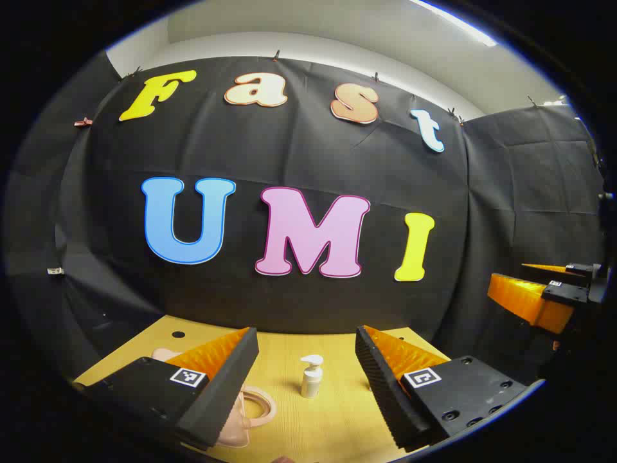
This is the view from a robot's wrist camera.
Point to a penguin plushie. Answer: Not in the image
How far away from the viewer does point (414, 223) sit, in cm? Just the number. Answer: 72.3
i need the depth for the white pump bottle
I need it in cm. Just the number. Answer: 35.1
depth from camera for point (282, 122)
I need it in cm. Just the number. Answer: 62.5
